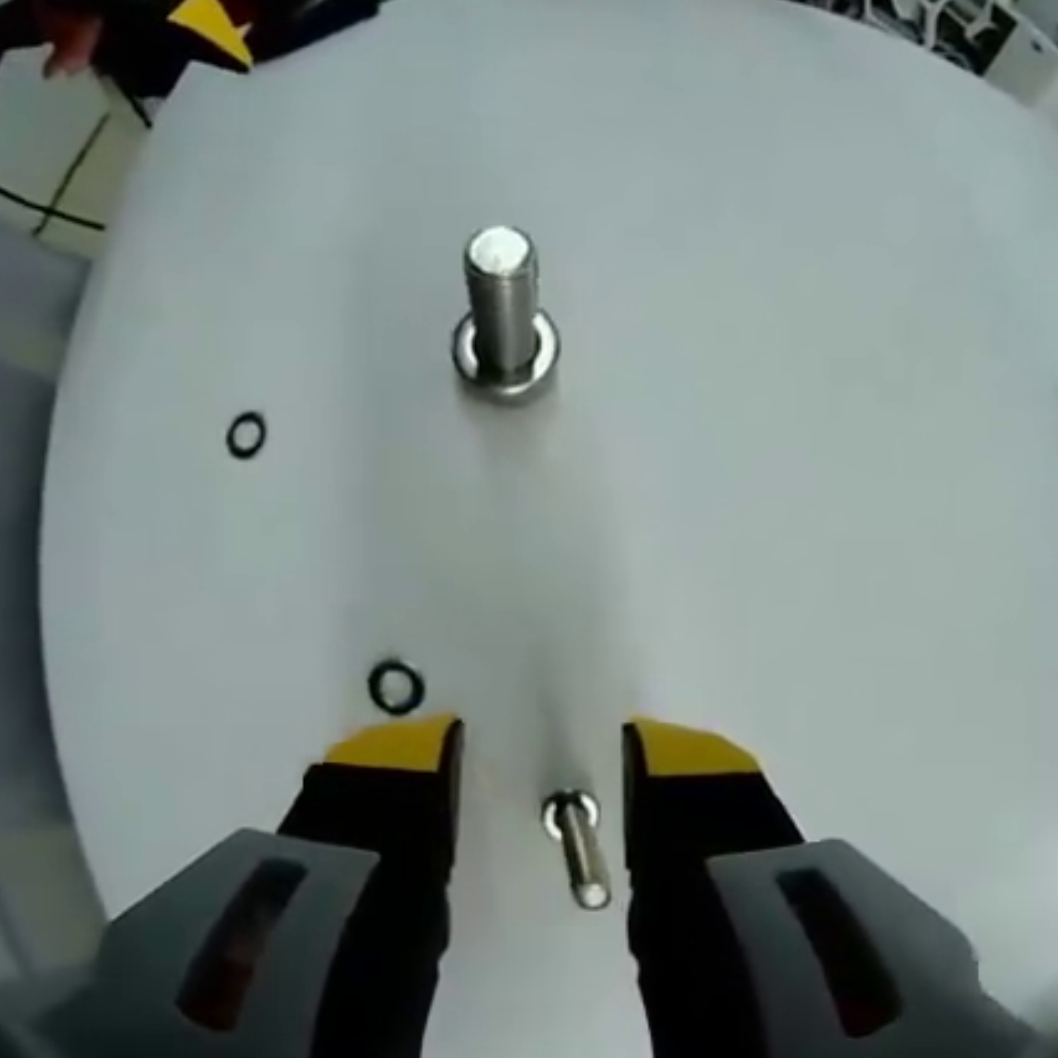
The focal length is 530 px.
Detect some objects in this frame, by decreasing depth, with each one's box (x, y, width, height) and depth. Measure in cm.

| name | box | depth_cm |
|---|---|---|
| silver metal bolt | [452, 226, 107, 179] | 15.6 |
| silver metal bolt | [541, 790, 70, 119] | 13.9 |

